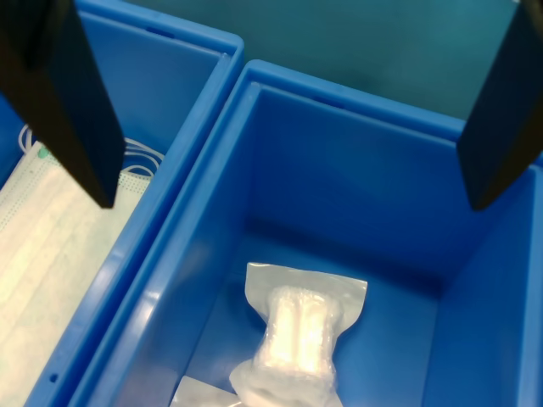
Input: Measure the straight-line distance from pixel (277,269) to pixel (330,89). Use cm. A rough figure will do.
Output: Roughly 12 cm.
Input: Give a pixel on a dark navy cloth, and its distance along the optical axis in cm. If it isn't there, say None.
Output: None
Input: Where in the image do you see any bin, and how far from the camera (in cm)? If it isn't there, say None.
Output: (339,170), 28 cm
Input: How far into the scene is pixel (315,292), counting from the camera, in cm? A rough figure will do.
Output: Roughly 30 cm.
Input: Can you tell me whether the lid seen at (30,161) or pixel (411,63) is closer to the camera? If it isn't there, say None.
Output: None
